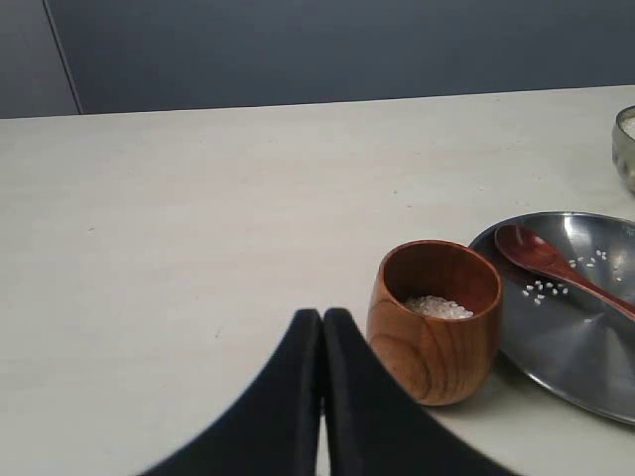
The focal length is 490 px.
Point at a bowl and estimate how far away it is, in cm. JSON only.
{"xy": [440, 357], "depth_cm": 25.1}
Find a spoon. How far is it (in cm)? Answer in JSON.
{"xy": [519, 243], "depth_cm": 39.9}
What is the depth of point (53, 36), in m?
0.830
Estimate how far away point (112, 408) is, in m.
0.292
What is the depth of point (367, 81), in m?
0.896
